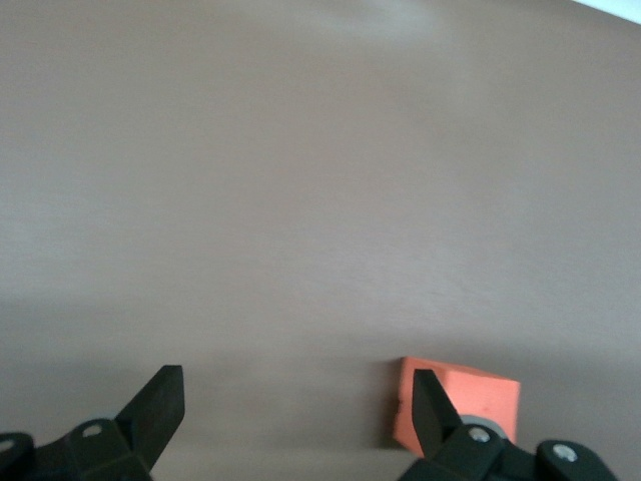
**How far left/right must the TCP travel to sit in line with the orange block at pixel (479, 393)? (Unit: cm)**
right: 11.2 centimetres

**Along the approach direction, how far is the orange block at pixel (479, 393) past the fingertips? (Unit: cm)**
8.6 centimetres

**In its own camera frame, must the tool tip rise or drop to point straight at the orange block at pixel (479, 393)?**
down

